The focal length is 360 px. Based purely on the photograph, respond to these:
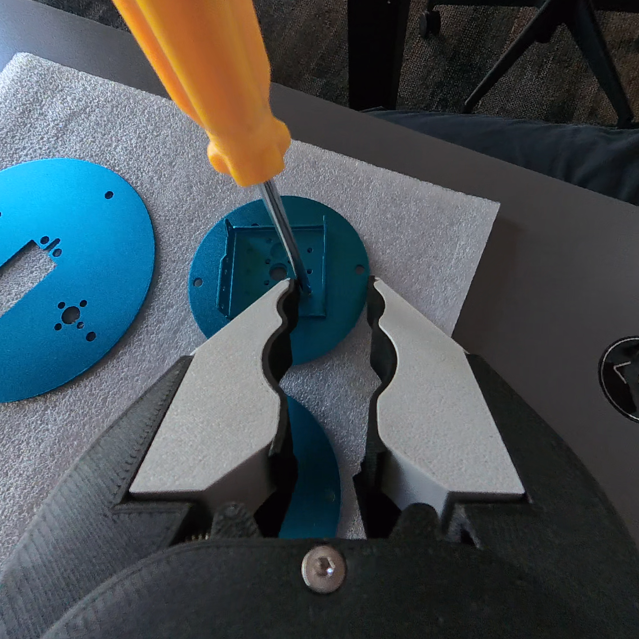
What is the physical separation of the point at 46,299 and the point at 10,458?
0.220 feet

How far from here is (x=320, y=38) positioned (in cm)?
112.0

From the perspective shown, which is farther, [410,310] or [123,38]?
[123,38]

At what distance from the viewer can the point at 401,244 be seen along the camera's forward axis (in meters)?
0.162

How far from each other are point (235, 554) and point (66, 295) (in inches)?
6.35

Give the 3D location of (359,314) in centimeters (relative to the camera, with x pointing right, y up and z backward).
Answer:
(1.8, 0.2, -15.2)

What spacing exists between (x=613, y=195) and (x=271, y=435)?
0.351 m

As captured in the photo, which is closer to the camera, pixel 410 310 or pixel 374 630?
pixel 374 630

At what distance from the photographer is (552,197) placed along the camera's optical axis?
0.163m

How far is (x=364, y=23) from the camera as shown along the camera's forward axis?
52.8cm

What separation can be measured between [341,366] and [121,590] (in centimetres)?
10.8

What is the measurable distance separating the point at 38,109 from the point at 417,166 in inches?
8.08

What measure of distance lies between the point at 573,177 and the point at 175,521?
37.2 cm

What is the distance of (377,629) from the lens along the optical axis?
0.147ft

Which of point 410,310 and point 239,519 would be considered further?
point 410,310

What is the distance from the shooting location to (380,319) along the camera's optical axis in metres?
0.106

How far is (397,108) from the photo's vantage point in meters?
1.030

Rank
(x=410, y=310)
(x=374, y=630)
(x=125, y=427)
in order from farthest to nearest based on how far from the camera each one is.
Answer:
(x=410, y=310)
(x=125, y=427)
(x=374, y=630)

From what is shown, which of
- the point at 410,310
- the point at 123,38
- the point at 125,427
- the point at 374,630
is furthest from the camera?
the point at 123,38

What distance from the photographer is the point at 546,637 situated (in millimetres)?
43

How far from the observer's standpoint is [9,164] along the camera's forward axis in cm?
19.6

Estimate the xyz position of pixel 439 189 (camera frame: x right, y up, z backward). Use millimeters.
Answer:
(57, 61, -167)

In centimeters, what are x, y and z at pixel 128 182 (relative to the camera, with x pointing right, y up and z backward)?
(-9.4, 6.8, -18.4)
